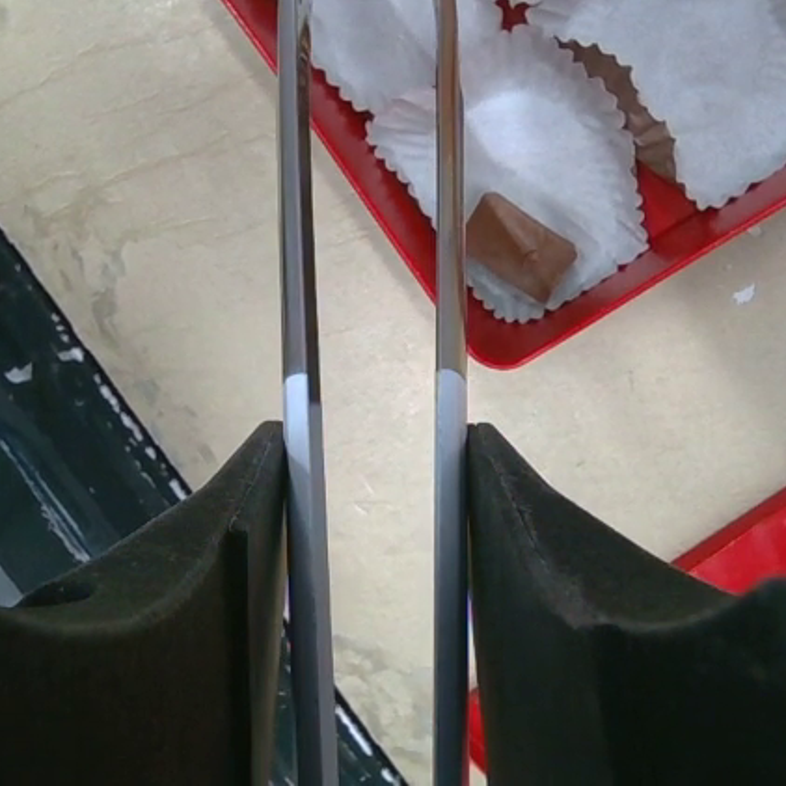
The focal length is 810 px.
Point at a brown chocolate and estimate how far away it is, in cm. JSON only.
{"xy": [518, 246], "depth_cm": 26.2}
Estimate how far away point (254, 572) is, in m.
0.087
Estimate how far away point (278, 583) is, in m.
0.106
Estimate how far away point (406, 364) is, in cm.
30.4
